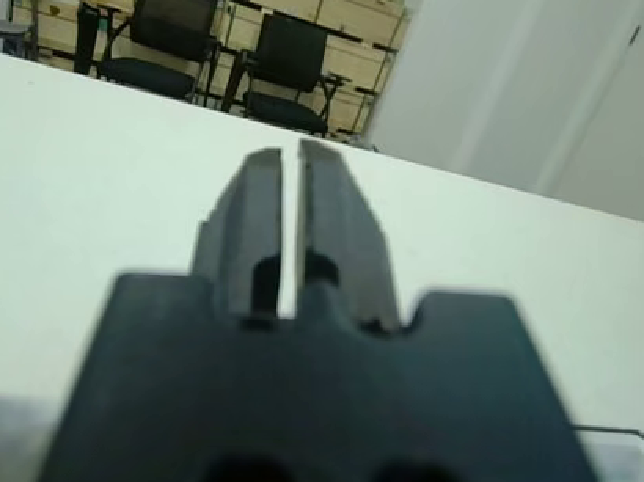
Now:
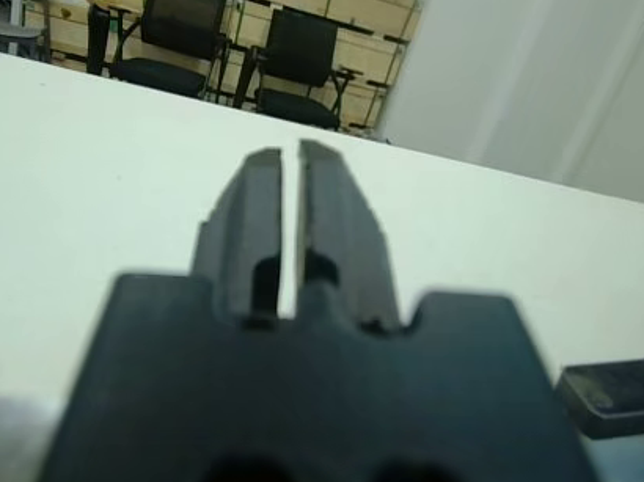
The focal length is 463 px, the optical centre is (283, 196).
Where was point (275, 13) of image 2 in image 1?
[266, 17]
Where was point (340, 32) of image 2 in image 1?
[329, 38]
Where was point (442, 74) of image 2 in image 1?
[429, 83]
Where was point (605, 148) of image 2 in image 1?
[586, 160]
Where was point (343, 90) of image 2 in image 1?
[331, 96]
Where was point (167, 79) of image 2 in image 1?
[155, 80]
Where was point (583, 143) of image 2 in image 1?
[564, 155]
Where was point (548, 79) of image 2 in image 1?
[532, 91]
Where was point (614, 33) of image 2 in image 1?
[597, 49]
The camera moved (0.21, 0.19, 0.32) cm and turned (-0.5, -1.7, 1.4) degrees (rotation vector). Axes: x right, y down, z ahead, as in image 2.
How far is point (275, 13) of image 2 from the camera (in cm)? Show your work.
Match in image 1: (266, 17)
Lens distortion: small
Without the rotation = (266, 17) rotated by (0.5, 1.7, -1.4) degrees = (275, 13)
Parallax in x = 275 − 275 = 0 px, too small to triangulate
Depth ≈ 280.2 cm
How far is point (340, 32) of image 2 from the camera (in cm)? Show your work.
Match in image 1: (329, 38)
Lens distortion: small
Without the rotation = (329, 38) rotated by (0.5, 1.7, -1.4) degrees = (339, 32)
Parallax in x = 339 − 340 = -1 px, too small to triangulate
Depth ≈ 291.4 cm
